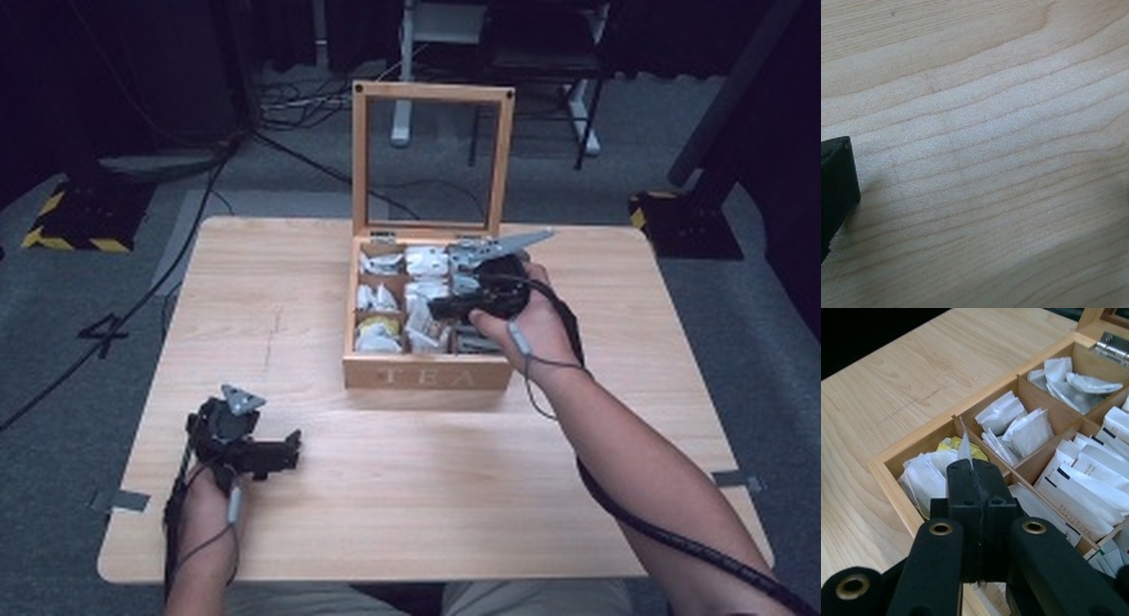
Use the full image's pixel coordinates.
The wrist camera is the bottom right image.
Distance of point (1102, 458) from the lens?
about 19.3 centimetres
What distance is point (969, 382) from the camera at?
about 36.6 centimetres
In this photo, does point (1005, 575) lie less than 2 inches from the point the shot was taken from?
no
